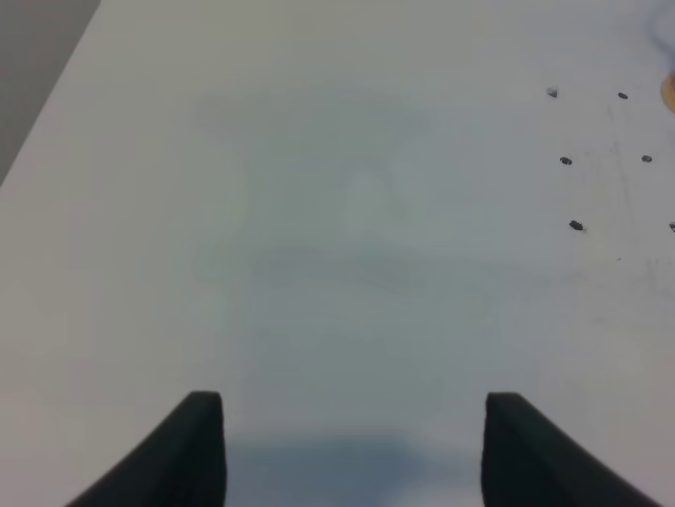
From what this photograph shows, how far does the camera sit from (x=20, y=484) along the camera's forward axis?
0.277m

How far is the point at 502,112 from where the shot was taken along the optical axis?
445 millimetres

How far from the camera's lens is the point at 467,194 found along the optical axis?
1.297ft

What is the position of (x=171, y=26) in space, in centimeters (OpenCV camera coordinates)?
(-13.1, -17.6, 49.2)

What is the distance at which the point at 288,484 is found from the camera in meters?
0.282

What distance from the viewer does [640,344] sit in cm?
33.3

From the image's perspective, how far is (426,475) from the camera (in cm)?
28.7

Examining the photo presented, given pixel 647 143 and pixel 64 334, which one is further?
pixel 647 143

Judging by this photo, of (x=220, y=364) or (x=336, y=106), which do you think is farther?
(x=336, y=106)

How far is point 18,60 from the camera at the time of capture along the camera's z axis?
1.498 ft

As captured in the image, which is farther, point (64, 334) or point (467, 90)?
point (467, 90)

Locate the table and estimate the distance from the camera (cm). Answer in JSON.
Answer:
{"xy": [348, 211], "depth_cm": 38.3}

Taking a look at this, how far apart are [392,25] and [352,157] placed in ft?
0.506

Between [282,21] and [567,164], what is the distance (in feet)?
0.805

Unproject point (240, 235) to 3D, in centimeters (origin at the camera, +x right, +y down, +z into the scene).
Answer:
(-5.9, -1.3, 36.8)

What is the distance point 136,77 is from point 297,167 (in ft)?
0.470

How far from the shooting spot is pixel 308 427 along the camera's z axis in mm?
298

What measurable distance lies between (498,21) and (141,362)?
0.384 m
